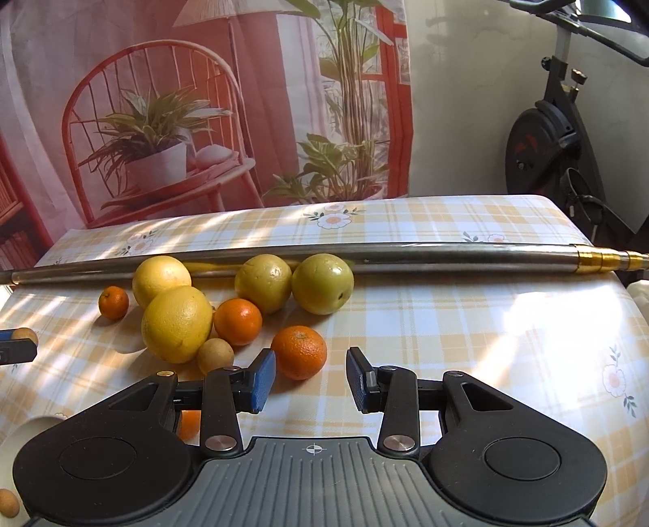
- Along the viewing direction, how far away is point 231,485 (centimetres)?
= 4.5
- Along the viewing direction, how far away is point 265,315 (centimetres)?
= 24.5
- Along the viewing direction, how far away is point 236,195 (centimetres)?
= 68.7
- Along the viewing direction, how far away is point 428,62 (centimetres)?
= 88.2
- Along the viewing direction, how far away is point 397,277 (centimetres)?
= 25.7
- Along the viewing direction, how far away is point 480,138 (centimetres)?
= 103.2
